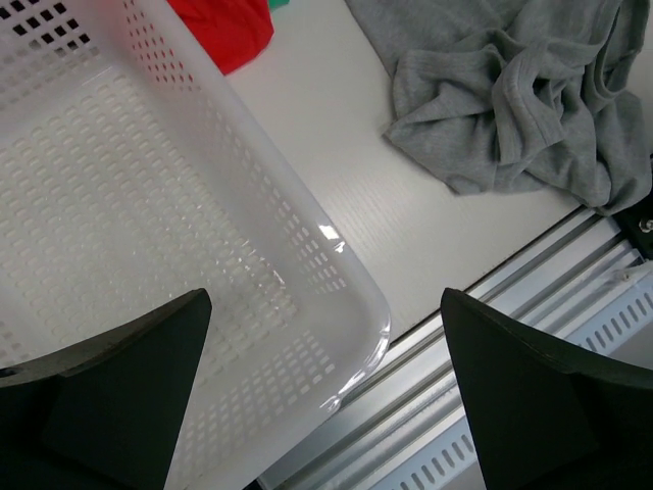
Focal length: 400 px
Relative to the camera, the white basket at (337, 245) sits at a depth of 24.9 cm.
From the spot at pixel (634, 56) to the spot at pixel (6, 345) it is 57.8 cm.
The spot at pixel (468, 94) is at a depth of 34.3 cm.
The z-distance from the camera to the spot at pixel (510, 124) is 32.2 cm.
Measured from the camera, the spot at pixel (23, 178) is 32.0 cm away.
